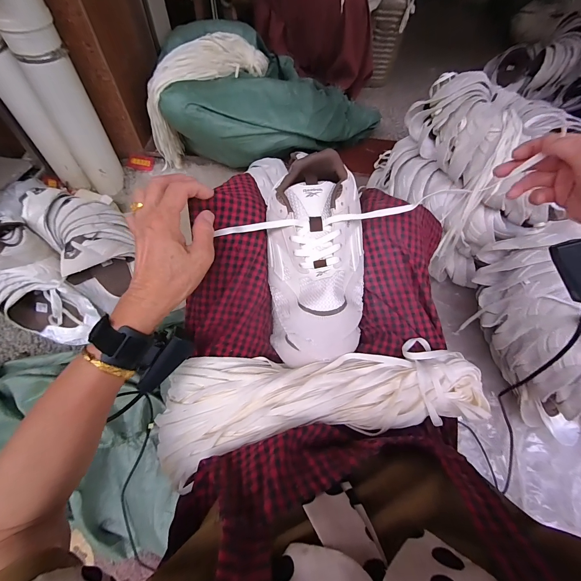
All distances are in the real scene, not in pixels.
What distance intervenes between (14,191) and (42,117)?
221 millimetres

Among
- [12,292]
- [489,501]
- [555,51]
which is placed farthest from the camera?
[555,51]

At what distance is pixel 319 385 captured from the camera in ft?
1.061

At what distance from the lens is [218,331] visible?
36.8cm

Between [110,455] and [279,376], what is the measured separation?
1.754ft

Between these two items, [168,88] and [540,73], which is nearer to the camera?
[168,88]

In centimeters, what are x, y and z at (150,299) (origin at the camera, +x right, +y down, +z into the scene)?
(-13.3, 0.9, 27.7)

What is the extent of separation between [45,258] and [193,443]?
0.758 metres

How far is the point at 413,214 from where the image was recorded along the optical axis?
1.297ft

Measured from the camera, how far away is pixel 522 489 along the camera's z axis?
662 mm

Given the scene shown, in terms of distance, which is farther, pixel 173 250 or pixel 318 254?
pixel 318 254

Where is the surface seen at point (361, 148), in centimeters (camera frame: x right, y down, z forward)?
(26.5, -53.4, 109.1)

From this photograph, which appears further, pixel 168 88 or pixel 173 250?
pixel 168 88

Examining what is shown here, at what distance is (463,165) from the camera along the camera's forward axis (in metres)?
0.671

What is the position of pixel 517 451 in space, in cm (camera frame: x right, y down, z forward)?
(55.0, 39.0, 70.5)

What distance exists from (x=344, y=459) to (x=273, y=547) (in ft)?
0.291

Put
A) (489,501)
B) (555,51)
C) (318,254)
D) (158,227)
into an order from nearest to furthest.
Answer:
(489,501) → (158,227) → (318,254) → (555,51)

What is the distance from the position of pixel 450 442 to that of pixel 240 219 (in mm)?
395

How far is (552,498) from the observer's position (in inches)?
25.31

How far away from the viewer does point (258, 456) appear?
25.9 centimetres

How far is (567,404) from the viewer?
0.599 meters

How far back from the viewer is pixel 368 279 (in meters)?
0.389

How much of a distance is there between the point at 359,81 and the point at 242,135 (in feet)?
1.875
